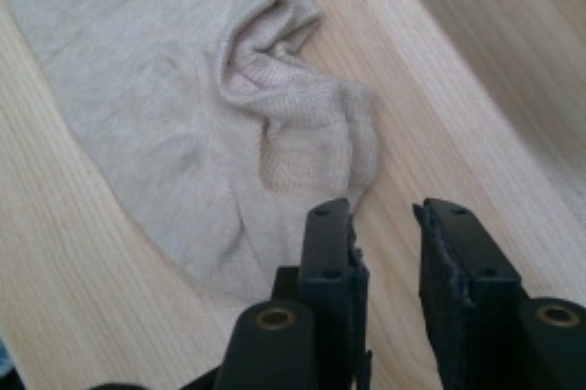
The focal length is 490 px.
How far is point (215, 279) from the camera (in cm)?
15.4
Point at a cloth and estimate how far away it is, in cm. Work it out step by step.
Location: (226, 134)
Edge pixels: (81, 143), (315, 4)
Span in the image = sqrt((315 - 81)^2 + (143 - 4)^2) = 272 px
Physical span ≈ 9.2 cm
Depth = focal length * physical span / span in the image = 490 * 9.2 / 272 = 16.6 cm
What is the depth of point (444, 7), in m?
0.160
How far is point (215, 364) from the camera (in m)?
0.151
